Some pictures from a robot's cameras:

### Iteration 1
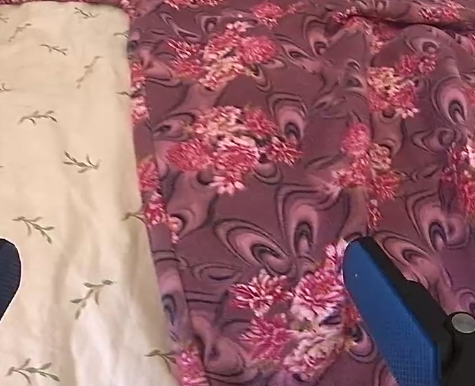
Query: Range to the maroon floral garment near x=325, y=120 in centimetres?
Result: Around 21.4 cm.

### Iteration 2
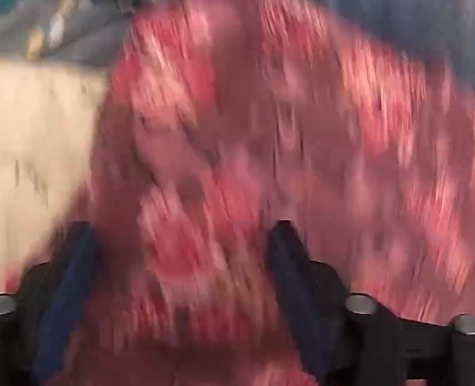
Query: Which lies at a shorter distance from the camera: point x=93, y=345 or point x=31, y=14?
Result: Point x=93, y=345 sits closer.
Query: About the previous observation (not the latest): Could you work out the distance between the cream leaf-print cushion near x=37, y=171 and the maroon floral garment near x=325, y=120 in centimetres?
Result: About 16.5 cm, straight-line.

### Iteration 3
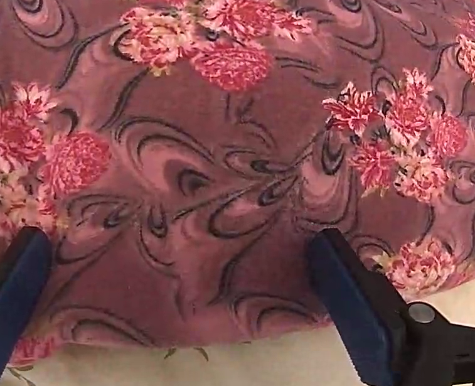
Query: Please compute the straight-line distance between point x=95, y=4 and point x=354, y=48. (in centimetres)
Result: I'd say 10.8 cm.
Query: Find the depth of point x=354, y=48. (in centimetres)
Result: That's 15.2 cm.
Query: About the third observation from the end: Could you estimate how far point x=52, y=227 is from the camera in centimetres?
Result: Somewhere near 18.3 cm.

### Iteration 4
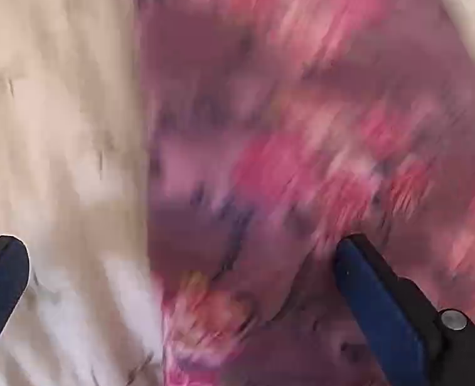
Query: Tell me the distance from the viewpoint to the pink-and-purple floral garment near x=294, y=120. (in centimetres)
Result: The camera is 13.9 cm from the pink-and-purple floral garment near x=294, y=120.
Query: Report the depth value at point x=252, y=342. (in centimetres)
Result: 11.9 cm.
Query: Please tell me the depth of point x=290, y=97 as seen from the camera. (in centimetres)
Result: About 14.2 cm from the camera.
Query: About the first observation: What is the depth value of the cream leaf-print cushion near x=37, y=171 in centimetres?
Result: Approximately 19.8 cm.
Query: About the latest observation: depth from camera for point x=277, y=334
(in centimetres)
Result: It's 12.1 cm away.
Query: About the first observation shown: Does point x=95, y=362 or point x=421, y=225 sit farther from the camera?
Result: The farther one is point x=421, y=225.
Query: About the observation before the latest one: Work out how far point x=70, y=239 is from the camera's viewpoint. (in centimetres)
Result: The camera is 11.0 cm from point x=70, y=239.
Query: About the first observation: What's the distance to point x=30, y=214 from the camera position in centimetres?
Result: It's roughly 18.5 cm from the lens.
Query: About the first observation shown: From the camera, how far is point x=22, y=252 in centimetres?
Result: It's roughly 17.5 cm from the lens.
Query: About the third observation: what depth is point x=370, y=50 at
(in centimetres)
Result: The depth is 15.5 cm.
